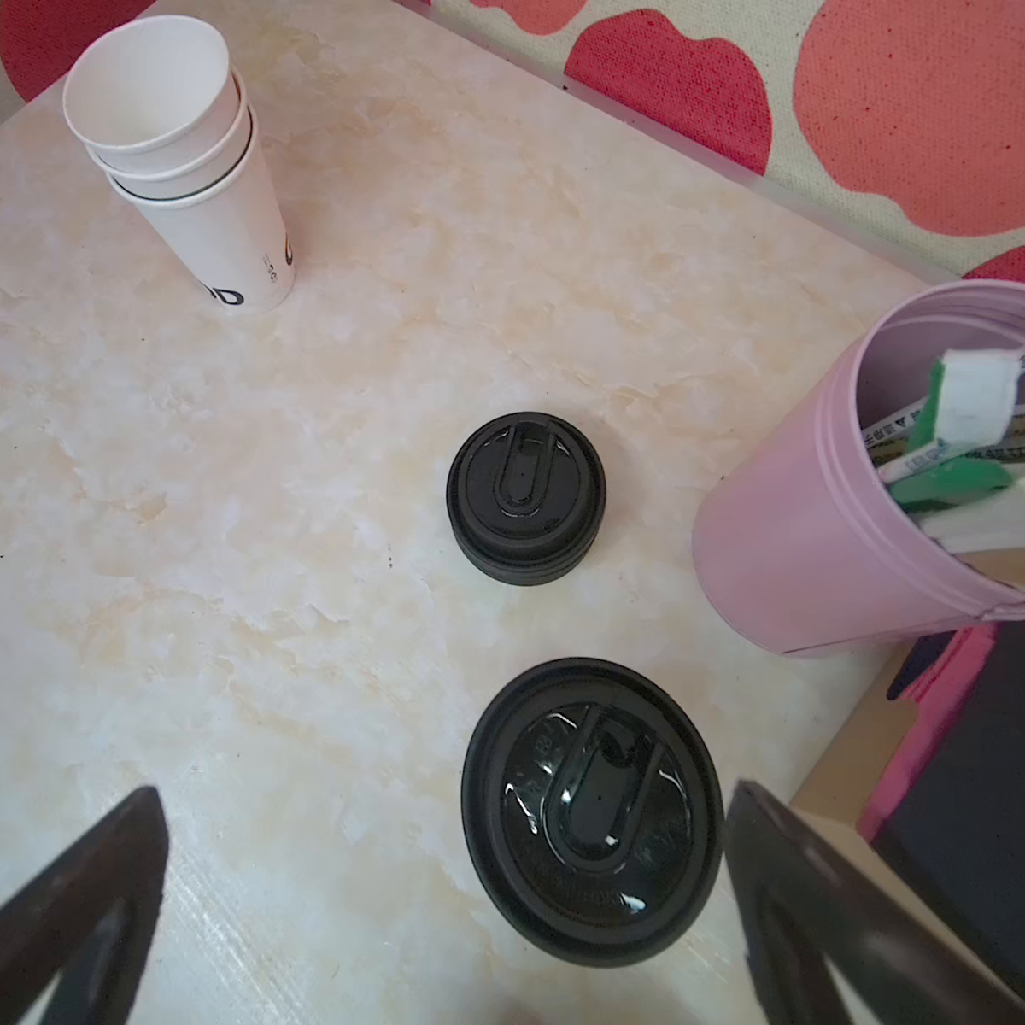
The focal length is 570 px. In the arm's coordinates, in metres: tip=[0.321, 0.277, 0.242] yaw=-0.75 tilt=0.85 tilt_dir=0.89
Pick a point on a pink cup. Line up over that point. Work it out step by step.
Pink cup: pixel (824, 574)
Going straight down, the gripper lands at: (464, 771)
Offset right in the picture: about 0.142 m
Offset up in the picture: about 0.064 m
Picture right, in the arm's axes = (cos(yaw), sin(yaw)) = (cos(-0.75), sin(-0.75)) = (0.732, -0.682)
Picture up, in the arm's axes = (-sin(yaw), cos(yaw)) = (0.682, 0.732)
Move = offset right * picture right + offset up * picture up = 0.142 * (0.732, -0.682) + 0.064 * (0.682, 0.732) = (0.148, -0.050) m
New position = tip + move = (0.321, 0.277) + (0.148, -0.050) = (0.469, 0.227) m
Distance to move = sqrt(0.148^2 + (-0.050)^2) = 0.156 m
Lined up before moving (within 0.02 m)? 0.156 >= 0.02, so no
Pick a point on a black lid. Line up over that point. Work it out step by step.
Black lid: pixel (529, 478)
Going straight down, the gripper lands at: (464, 771)
Offset right in the picture: about 0.035 m
Offset up in the picture: about 0.131 m
Picture right, in the arm's axes = (cos(yaw), sin(yaw)) = (cos(-0.75), sin(-0.75)) = (0.732, -0.682)
Picture up, in the arm's axes = (-sin(yaw), cos(yaw)) = (0.682, 0.732)
Move = offset right * picture right + offset up * picture up = 0.035 * (0.732, -0.682) + 0.131 * (0.682, 0.732) = (0.115, 0.072) m
New position = tip + move = (0.321, 0.277) + (0.115, 0.072) = (0.436, 0.349) m
Distance to move = sqrt(0.115^2 + 0.072^2) = 0.136 m
Lined up before moving (within 0.02 m)? 0.136 >= 0.02, so no
